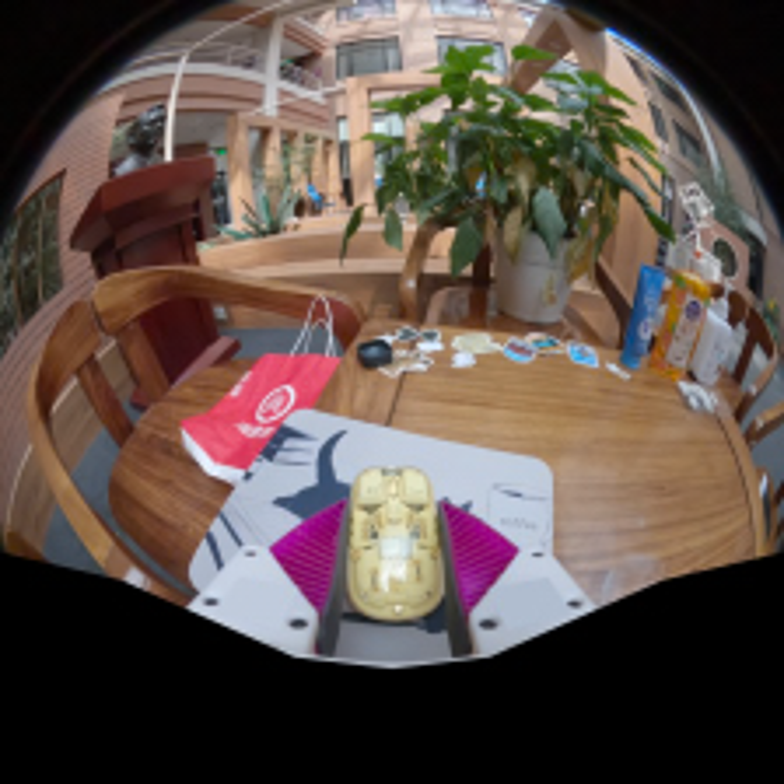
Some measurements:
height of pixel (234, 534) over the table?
0.0 cm.
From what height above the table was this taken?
20.7 cm.
